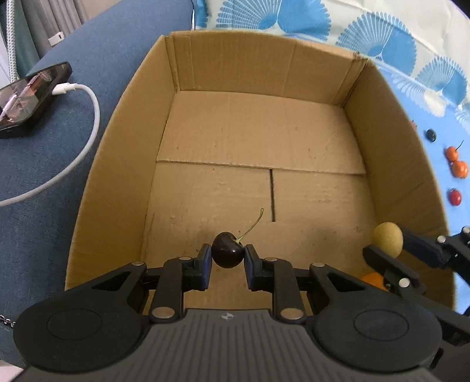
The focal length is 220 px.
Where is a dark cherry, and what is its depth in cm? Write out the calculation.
Location: (227, 252)
Edge pixels: (215, 237), (237, 264)
Apparent span = √((237 − 215)² + (264 − 237)²) = 35 px
Physical span ≈ 2.3 cm
Depth = focal length × physical span ÷ apparent span = 220 × 2.3 ÷ 35 = 14.5 cm
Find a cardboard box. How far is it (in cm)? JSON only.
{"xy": [226, 125], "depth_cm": 26.7}
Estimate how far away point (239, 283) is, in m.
0.194
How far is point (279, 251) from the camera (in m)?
0.208
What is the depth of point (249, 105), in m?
0.283
